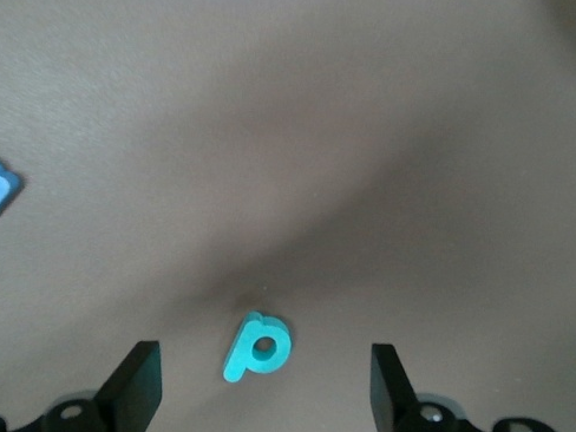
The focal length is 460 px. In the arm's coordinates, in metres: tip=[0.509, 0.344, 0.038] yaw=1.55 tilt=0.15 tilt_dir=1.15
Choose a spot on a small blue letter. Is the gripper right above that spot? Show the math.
Small blue letter: at (257, 326)
Going straight down, the gripper lands at: (261, 315)
Gap right in the picture ≈ -0.002 m
Gap up in the picture ≈ -0.004 m
Picture right, in the arm's axes = (cos(yaw), sin(yaw)) = (cos(1.55), sin(1.55)) = (0.021, 1.000)
Picture up, in the arm's axes = (-sin(yaw), cos(yaw)) = (-1.000, 0.021)
Move = gap right · picture right + gap up · picture up = -0.002 · (0.021, 1.000) + (-0.004) · (-1.000, 0.021) = (0.004, -0.002) m
Target = tip + move = (0.509, 0.344) + (0.004, -0.002) = (0.513, 0.342) m
Length of the move = √(0.004² + (-0.002)²) = 0.004 m
Lined up (within 0.02 m)? 0.004 < 0.02, so yes
